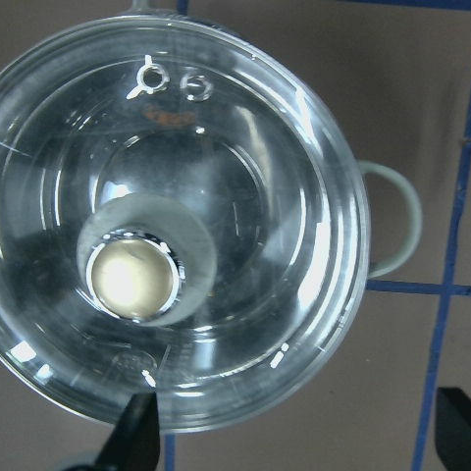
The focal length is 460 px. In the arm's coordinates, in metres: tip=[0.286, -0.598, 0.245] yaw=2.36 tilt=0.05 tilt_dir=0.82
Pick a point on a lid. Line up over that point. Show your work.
Lid: pixel (156, 203)
Where the gripper would land: (276, 272)
Offset right in the image ≈ -0.061 m
Offset up in the image ≈ 0.063 m
Image right, in the arm's axes = (cos(yaw), sin(yaw)) = (cos(2.36), sin(2.36)) = (-0.710, 0.704)
Image up, in the arm's axes = (-sin(yaw), cos(yaw)) = (-0.704, -0.710)
Move = offset right × image right + offset up × image up = -0.061 × (-0.710, 0.704) + 0.063 × (-0.704, -0.710) = (-0.001, -0.088) m
Target = tip + move = (0.286, -0.598) + (-0.001, -0.088) = (0.285, -0.686) m
Length of the move = √((-0.001)² + (-0.088)²) = 0.088 m
Already lined up (within 0.02 m)? 0.088 ≥ 0.02, so no
